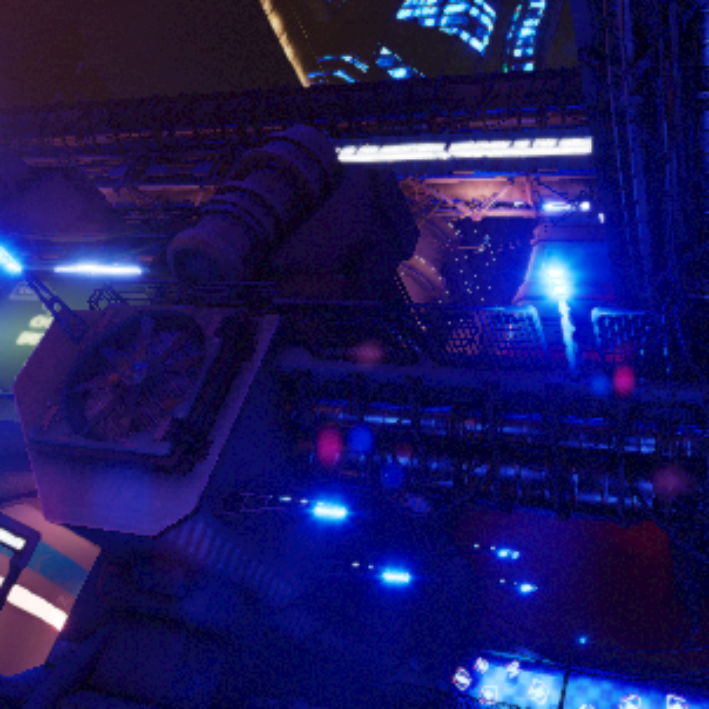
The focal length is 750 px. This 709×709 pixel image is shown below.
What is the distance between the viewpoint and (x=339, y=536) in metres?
24.8

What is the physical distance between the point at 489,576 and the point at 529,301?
17258mm

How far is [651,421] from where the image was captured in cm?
1639

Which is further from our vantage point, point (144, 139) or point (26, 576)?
point (144, 139)

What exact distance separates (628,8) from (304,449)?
44.4 ft

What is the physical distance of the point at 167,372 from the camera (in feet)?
63.0

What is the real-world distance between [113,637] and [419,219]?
139 feet

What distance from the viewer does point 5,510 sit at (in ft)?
117

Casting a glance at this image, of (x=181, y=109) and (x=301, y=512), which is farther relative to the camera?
(x=181, y=109)

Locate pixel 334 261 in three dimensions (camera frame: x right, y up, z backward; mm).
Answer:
(-475, 3596, -31223)

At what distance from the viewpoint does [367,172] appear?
33.3 m

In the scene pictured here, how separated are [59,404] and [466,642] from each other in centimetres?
2209

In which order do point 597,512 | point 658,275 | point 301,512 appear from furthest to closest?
point 301,512, point 597,512, point 658,275

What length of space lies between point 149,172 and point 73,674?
49.2 meters

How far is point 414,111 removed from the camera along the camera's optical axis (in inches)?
2163

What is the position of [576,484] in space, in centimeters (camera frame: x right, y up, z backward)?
(533, -312, -1699)

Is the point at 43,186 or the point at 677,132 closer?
the point at 677,132

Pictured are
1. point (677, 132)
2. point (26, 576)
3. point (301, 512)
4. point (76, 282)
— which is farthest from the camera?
point (26, 576)

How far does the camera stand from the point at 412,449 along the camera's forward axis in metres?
19.2

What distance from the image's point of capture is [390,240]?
35458mm

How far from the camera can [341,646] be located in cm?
2708

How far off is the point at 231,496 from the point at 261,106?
48.6 metres

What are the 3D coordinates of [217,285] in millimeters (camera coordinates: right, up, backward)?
(-3522, 1808, -22126)
